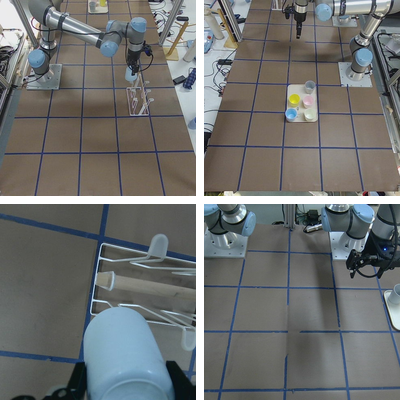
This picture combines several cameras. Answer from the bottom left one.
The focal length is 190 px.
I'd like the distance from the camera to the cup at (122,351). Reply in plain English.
Maybe 0.127 m.
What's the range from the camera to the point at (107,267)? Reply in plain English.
Estimated at 0.354 m.
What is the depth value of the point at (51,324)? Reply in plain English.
Depth: 0.360 m.
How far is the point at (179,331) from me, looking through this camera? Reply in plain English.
The point at (179,331) sits about 0.383 m away.
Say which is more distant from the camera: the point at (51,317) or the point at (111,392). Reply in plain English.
The farther one is the point at (51,317).
